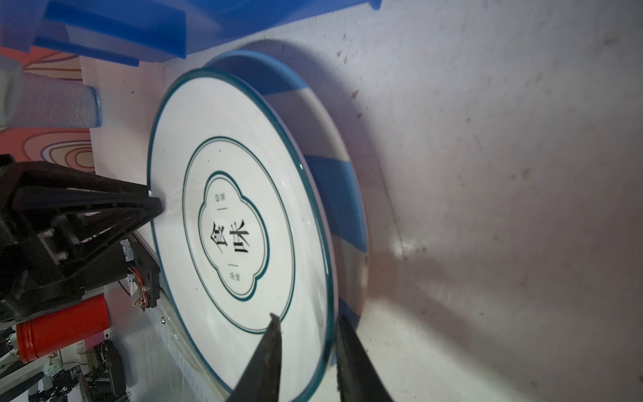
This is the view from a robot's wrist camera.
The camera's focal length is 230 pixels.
Query: how about pixel (x=384, y=107), is it farther than 5.6 centimetres from the camera
Reply YES or NO.
Result: YES
Query: Less than 4.7 centimetres from the camera: is that where pixel (x=423, y=16) is? Reply YES or NO.
Result: NO
Query: 8 centimetres: is pixel (x=435, y=368) farther than that from the camera? Reply YES or NO.
Result: YES
Query: Guess how far pixel (x=499, y=139) is from the lens. Report lengths in cm. Number only.
Result: 7.4
Query: For this image, is pixel (x=349, y=114) less than 6.1 centimetres away from the camera? Reply YES or NO.
Result: NO
Query: Which is more close to camera, pixel (x=574, y=114) or pixel (x=58, y=279)?
Result: pixel (x=574, y=114)
